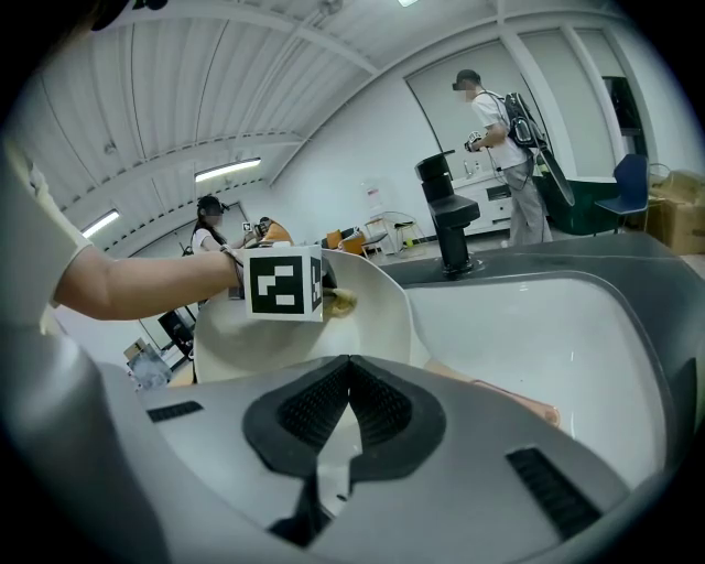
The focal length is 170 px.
1. Measured from the camera, is the spot at (435,147) farther than the sponge at (337,300)?
Yep
2. Quick one: depth of the spot at (498,220)?
Roughly 1.56 metres
3. How far away from the viewer does the spot at (495,263) sit?
Roughly 0.22 metres
4. The spot at (259,194): more than 2.6 metres from the lens or not?
Yep
5. How far is the spot at (399,247) from where the picture was taken?
Roughly 2.79 metres
6. the depth at the spot at (361,142)?
Roughly 2.38 metres
7. How far does the sponge at (337,300) sit from the spot at (399,247)?
Roughly 2.67 metres
